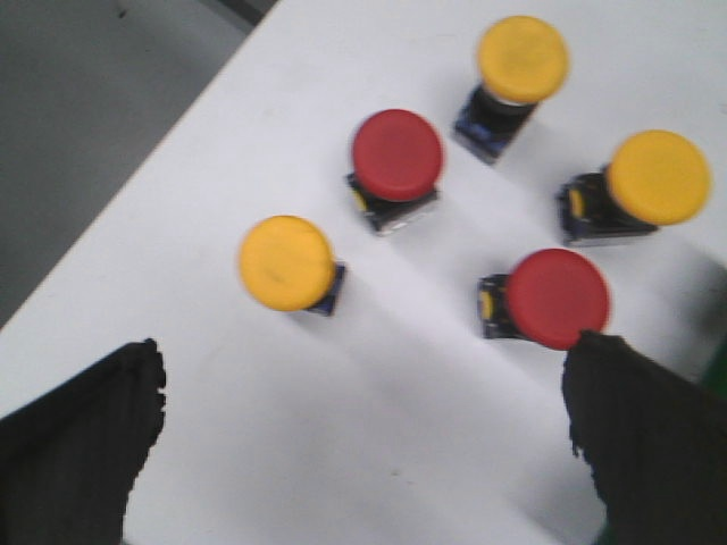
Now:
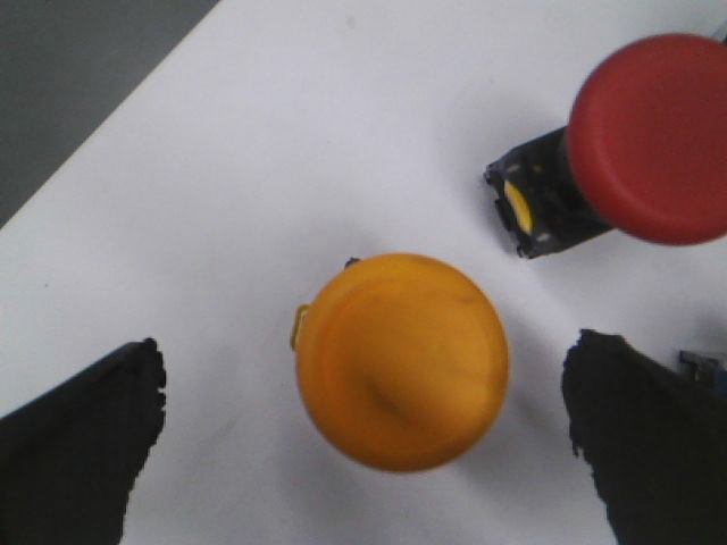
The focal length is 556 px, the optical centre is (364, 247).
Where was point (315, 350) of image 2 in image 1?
[244, 259]
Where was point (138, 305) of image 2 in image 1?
[158, 283]
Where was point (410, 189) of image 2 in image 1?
[315, 200]
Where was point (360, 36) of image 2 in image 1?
[279, 117]
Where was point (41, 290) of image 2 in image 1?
[100, 280]
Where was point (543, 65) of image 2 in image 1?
hidden
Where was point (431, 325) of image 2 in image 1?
[295, 242]
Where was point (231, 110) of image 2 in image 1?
[206, 165]
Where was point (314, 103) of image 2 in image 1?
[255, 157]
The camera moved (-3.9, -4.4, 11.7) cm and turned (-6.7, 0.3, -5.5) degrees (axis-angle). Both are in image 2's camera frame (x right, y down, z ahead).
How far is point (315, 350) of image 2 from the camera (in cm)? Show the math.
In image 1: (244, 259)
Lens distortion: small
With the camera's turn undone = (244, 259) rotated by (6.7, -0.3, 5.5) degrees = (243, 182)
Shift in y = 182 − 350 = -168 px
Pixels from centre = 182 − 247 = -65 px
Depth = (focal length × move down − pixels from centre × move ahead) ÷ shift = (556 × (-4.4) − (-65) × 11.7) ÷ (-168) = (-2446.4 − (-760.5)) ÷ (-168) = -1685.9 ÷ (-168) = 10.0 cm
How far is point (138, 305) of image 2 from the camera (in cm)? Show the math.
In image 1: (158, 283)
Lens distortion: small
With the camera's turn undone = (158, 283) rotated by (6.7, -0.3, 5.5) degrees = (155, 198)
Shift in y = 198 − 305 = -107 px
Pixels from centre = 198 − 247 = -49 px
Depth = (focal length × move down − pixels from centre × move ahead) ÷ shift = (556 × (-4.4) − (-49) × 11.7) ÷ (-107) = (-2446.4 − (-573.3)) ÷ (-107) = -1873.1 ÷ (-107) = 17.5 cm
